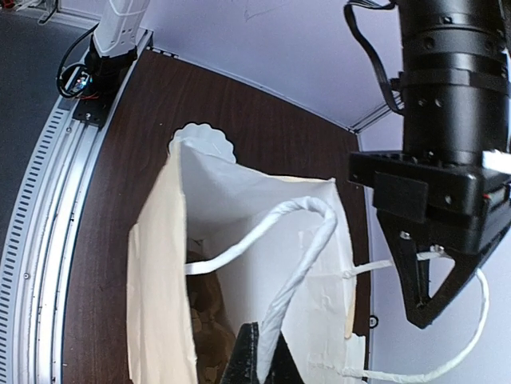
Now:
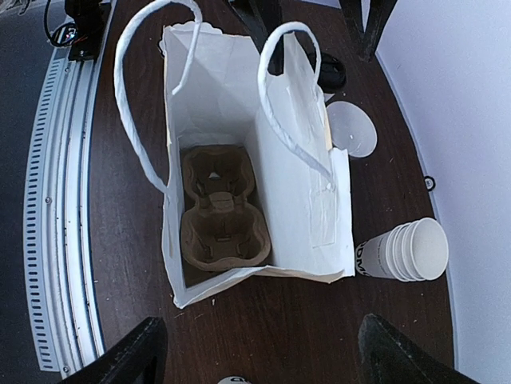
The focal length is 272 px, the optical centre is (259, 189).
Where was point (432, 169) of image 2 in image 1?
[379, 310]
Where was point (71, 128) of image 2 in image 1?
[60, 203]
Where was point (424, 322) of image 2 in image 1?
out of view
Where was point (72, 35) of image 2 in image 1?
[83, 83]
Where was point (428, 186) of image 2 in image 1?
[371, 324]
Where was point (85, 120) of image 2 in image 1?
[76, 199]
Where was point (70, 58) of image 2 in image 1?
[75, 116]
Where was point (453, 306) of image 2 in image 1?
out of view
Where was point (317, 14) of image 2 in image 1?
[325, 135]
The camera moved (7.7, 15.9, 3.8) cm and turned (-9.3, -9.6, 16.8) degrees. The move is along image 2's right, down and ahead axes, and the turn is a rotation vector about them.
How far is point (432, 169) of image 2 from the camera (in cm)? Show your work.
Same point in image 1: (379, 310)
Lens distortion: too large to triangulate
Depth by eye ≈ 58.1 cm
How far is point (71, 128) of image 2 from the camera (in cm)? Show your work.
Same point in image 1: (60, 203)
Lens distortion: too large to triangulate
Depth by eye ≈ 39.6 cm
